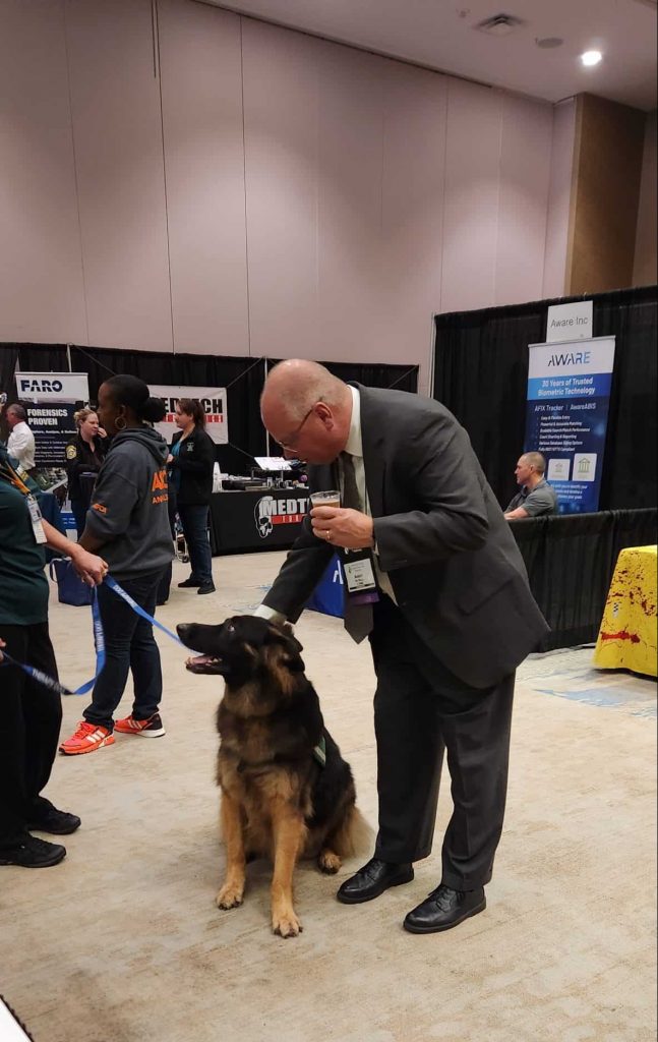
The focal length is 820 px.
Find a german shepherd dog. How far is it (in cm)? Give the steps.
Location: (274, 762)
Edges: (243, 615), (299, 930)
Size in pixels = √((299 − 243)² + (930 − 615)²) = 320 px
Actual size ≈ 95.6 cm
Distance from the camera = focal length × actual size / size in pixels = 820 × 95.6 / 320 = 245.0 cm
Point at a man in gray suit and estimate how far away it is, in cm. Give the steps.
Location: (411, 618)
Edges: (365, 389), (474, 914)
Size in pixels = √((474 − 365)² + (914 − 389)²) = 536 px
Actual size ≈ 140.6 cm
Distance from the camera = focal length × actual size / size in pixels = 820 × 140.6 / 536 = 215.1 cm
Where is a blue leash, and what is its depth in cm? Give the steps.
Location: (140, 610)
Edges: (105, 578), (184, 646)
Size in pixels = √((184 − 105)² + (646 − 578)²) = 104 px
Actual size ≈ 28.5 cm
Distance from the camera = focal length × actual size / size in pixels = 820 × 28.5 / 104 = 224.7 cm
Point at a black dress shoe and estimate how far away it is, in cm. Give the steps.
Location: (444, 910)
Edges: (403, 925), (483, 894)
Size in pixels = √((483 − 403)² + (925 − 894)²) = 86 px
Actual size ≈ 25.4 cm
Distance from the camera = focal length × actual size / size in pixels = 820 × 25.4 / 86 = 242.2 cm
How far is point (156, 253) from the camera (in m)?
2.32
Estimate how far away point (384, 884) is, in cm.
261.0
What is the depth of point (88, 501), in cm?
214.2
